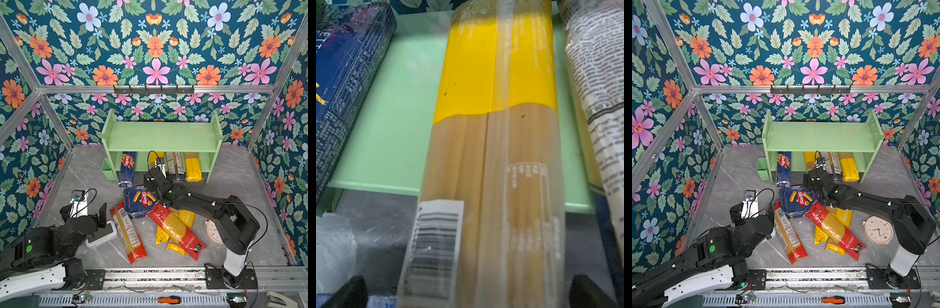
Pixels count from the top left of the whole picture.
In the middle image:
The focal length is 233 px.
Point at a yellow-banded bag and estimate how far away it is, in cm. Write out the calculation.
Position in the image: (489, 169)
Opposite edges: (424, 172), (563, 186)
Size in pixels = sqrt((563 - 424)**2 + (186 - 172)**2) = 140 px
Actual size ~ 6.7 cm
Distance = focal length * actual size / size in pixels = 233 * 6.7 / 140 = 11.2 cm
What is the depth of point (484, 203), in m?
0.101
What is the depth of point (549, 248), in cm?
8.4
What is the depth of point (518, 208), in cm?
9.5
